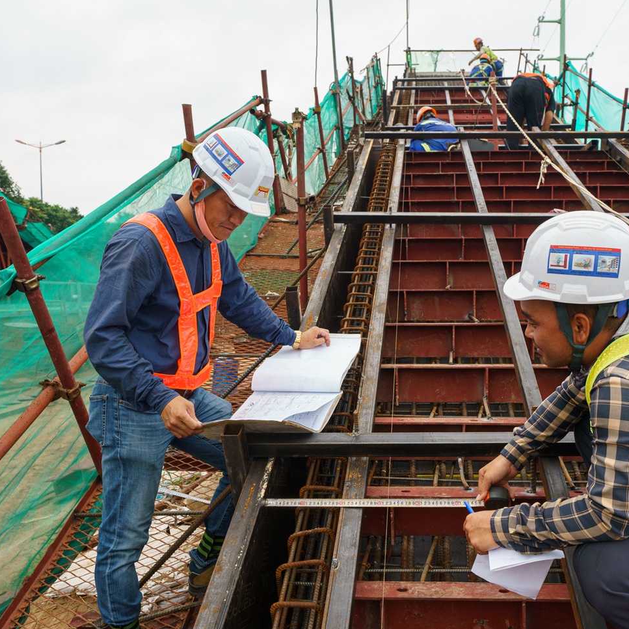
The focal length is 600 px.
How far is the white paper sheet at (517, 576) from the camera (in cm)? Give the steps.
Edges: (476, 557), (563, 557)
Actual span ≈ 29.2 cm
Apparent span = 563 - 476 = 87 px
Depth = focal length · actual span / apparent span = 600 · 29.2 / 87 = 201.4 cm
